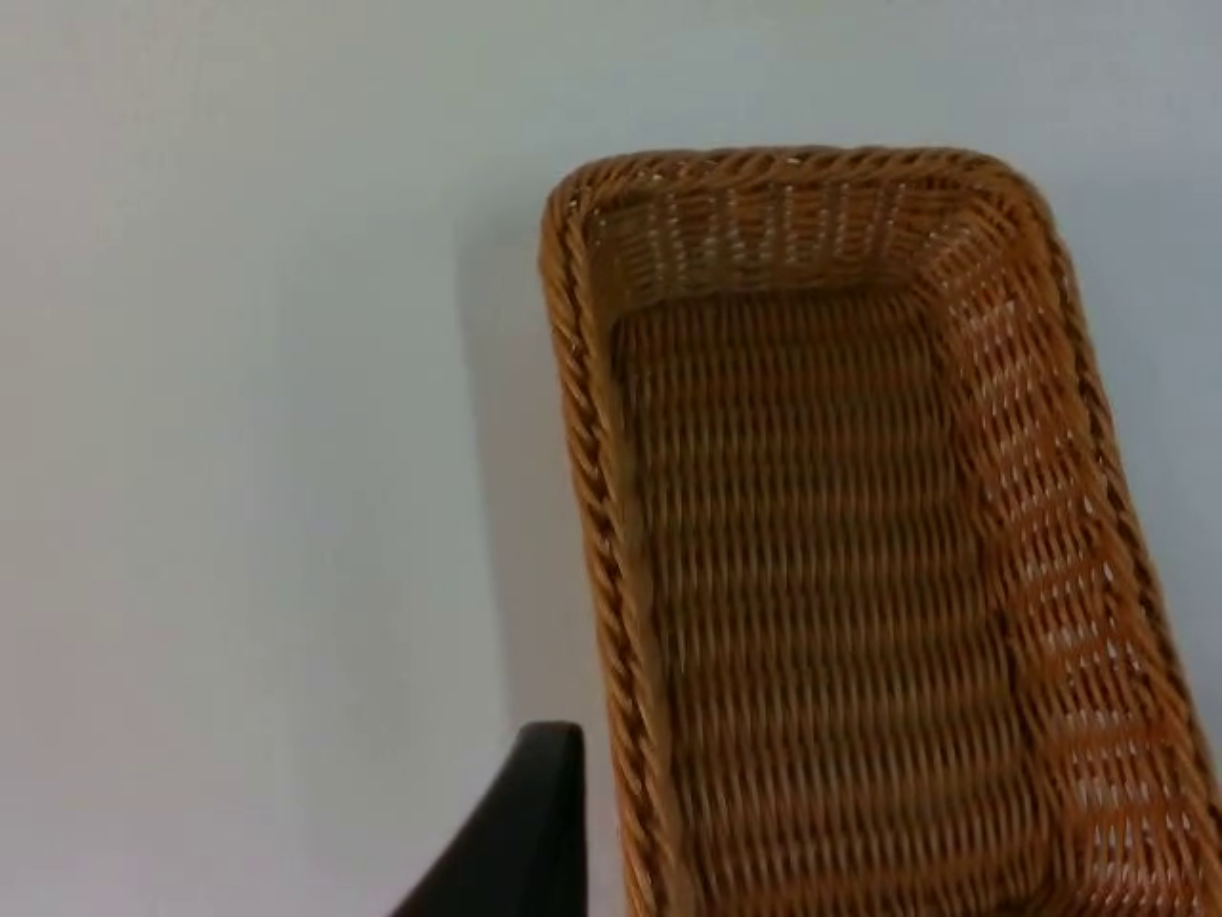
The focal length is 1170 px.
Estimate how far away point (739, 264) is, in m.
0.44
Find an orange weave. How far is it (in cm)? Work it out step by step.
Location: (898, 696)
Edges: (592, 581), (1131, 506)
Size in pixels = √((1131 - 592)² + (581 - 506)²) = 544 px
True size ≈ 18.2 cm
Depth = focal length × true size / size in pixels = 1170 × 18.2 / 544 = 39.1 cm
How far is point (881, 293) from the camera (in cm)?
46.0
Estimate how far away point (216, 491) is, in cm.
40.8
